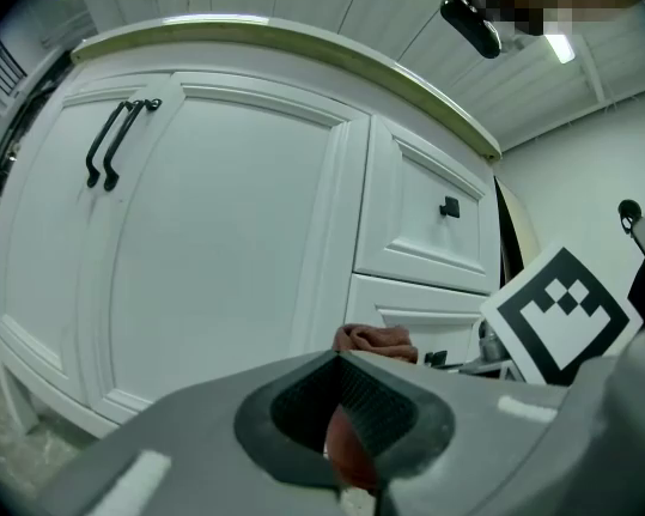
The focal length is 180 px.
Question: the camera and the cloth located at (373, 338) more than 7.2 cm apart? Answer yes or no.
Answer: Yes

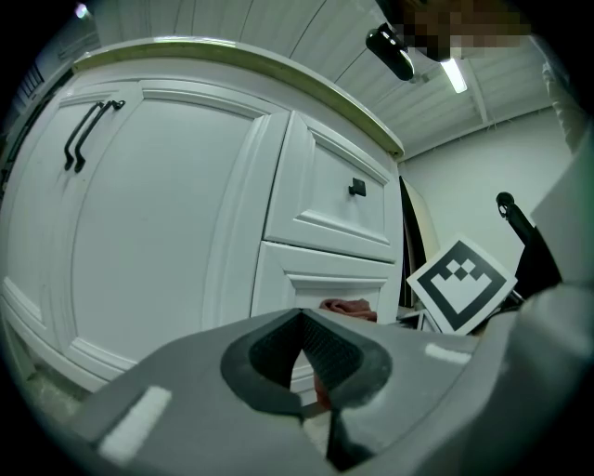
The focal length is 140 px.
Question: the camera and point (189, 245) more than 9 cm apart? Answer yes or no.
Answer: Yes

